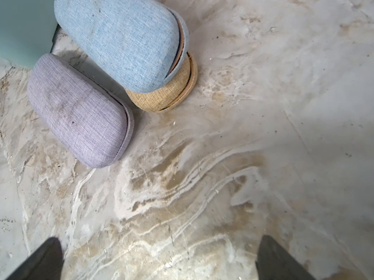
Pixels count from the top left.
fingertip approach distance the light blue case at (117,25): 11.0 centimeters
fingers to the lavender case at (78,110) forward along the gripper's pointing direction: 12.3 centimeters
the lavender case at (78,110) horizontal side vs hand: left
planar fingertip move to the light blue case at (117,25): 3.1 centimeters to the left; 7.0 centimeters up
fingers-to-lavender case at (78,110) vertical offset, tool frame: 0.3 centimeters up
